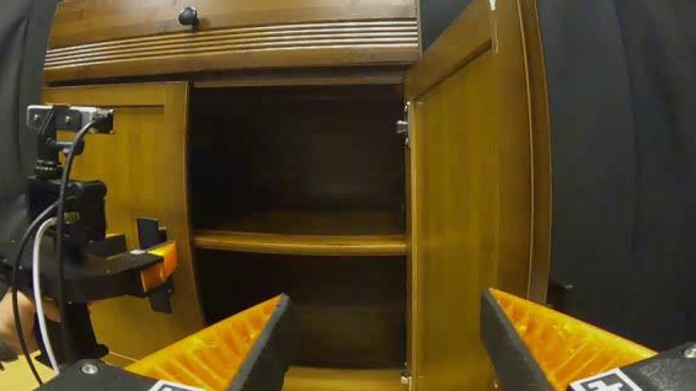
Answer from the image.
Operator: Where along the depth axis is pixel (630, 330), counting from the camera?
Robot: about 91.0 cm
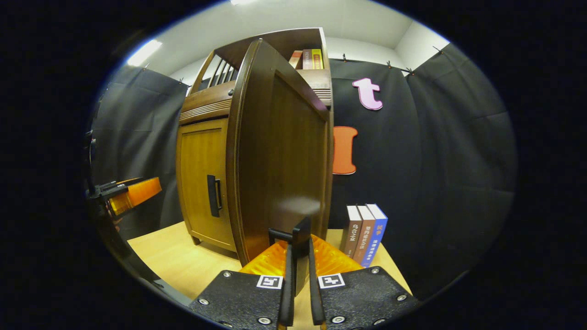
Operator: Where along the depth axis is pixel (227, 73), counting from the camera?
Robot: about 64.2 cm
